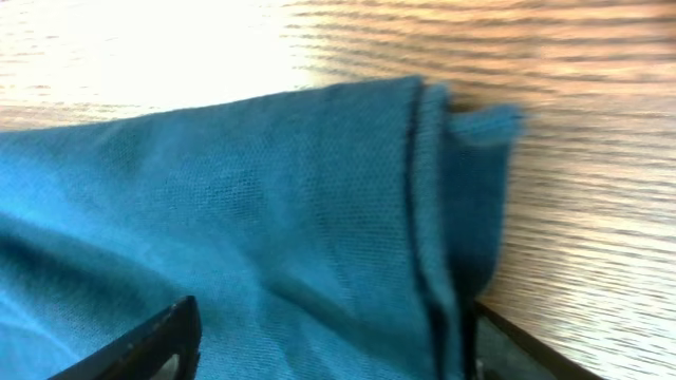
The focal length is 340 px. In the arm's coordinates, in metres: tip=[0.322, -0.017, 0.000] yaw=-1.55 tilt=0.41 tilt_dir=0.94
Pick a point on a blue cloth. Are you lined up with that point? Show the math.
Blue cloth: at (299, 206)
Where the gripper would land: (333, 315)
Gap right in the picture ≈ -0.001 m
Gap up in the picture ≈ 0.035 m
Picture right, in the arm's axes = (cos(yaw), sin(yaw)) = (cos(-1.55), sin(-1.55)) = (0.021, -1.000)
Picture up, in the arm's axes = (-sin(yaw), cos(yaw)) = (1.000, 0.021)
Move = gap right × picture right + gap up × picture up = -0.001 × (0.021, -1.000) + 0.035 × (1.000, 0.021) = (0.035, 0.002) m
New position = tip + move = (0.322, -0.017) + (0.035, 0.002) = (0.357, -0.015) m
Distance to move = √(0.035² + 0.002²) = 0.035 m
Lined up (within 0.02 m)? 0.035 ≥ 0.02, so no
